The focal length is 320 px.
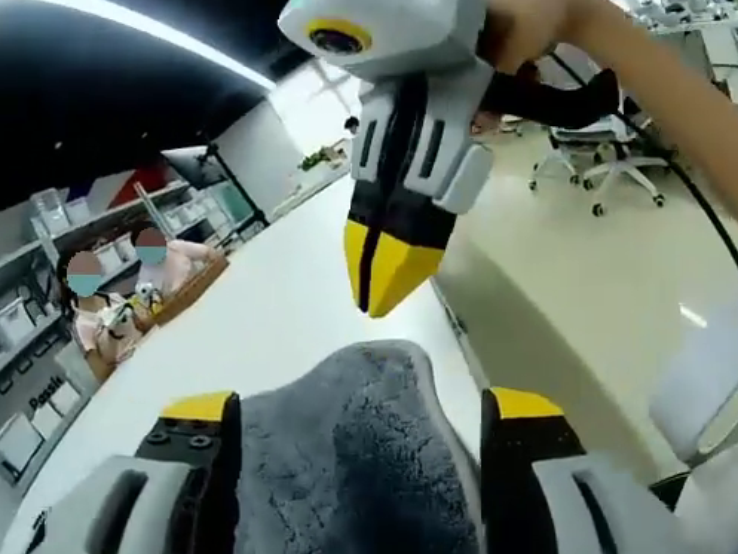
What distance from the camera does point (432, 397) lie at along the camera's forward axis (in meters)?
0.139

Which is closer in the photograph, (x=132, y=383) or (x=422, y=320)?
(x=422, y=320)

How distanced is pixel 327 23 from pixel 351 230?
0.110m

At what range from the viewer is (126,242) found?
2.386m

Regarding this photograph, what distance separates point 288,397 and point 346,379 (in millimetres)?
47

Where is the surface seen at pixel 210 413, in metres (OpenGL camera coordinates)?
(-0.049, -0.044, -0.083)

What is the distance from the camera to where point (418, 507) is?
0.094m

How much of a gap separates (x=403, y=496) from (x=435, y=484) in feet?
0.045

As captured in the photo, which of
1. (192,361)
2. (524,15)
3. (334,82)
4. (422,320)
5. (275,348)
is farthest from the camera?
(334,82)

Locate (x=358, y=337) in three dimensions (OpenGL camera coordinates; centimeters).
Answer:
(-0.7, -4.4, -22.7)

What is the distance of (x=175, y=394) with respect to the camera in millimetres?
327

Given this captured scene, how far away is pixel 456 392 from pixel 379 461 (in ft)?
0.155

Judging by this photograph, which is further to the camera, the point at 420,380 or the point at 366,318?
the point at 366,318

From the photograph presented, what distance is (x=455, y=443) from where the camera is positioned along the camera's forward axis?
4.39 inches

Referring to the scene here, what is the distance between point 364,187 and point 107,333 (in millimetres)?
1324

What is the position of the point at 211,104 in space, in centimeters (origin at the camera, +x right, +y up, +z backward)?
(-217.5, 236.2, -348.3)

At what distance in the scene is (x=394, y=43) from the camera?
3.75 inches

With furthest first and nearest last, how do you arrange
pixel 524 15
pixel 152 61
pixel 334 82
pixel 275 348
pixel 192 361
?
pixel 334 82, pixel 152 61, pixel 192 361, pixel 275 348, pixel 524 15

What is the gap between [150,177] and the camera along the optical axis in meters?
3.439

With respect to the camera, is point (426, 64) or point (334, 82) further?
point (334, 82)

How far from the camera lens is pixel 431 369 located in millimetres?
158

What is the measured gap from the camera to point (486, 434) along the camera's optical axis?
88 mm
